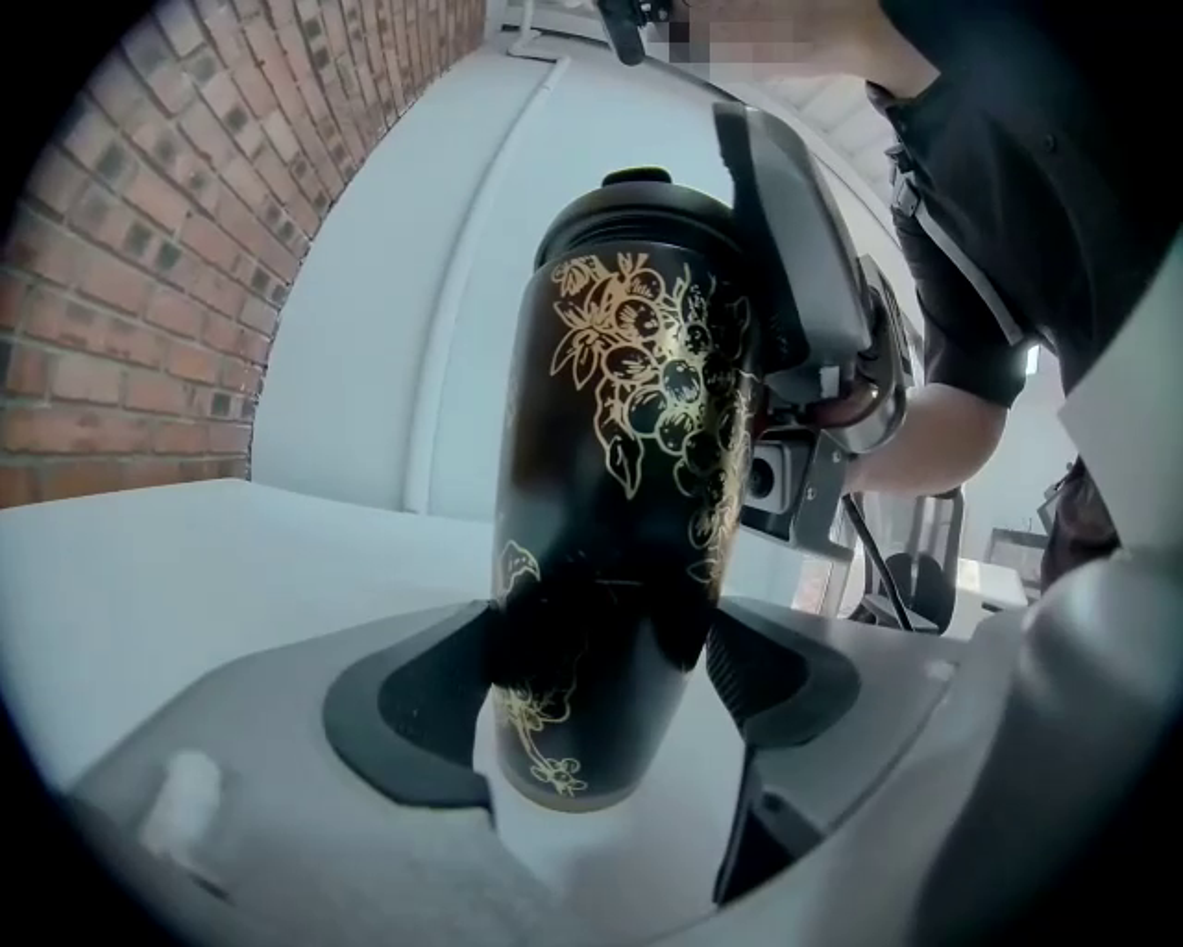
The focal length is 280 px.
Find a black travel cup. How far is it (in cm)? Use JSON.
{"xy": [625, 448], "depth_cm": 7.4}
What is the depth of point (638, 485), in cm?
7.5
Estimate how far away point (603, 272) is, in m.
0.072
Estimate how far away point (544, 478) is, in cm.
8.0
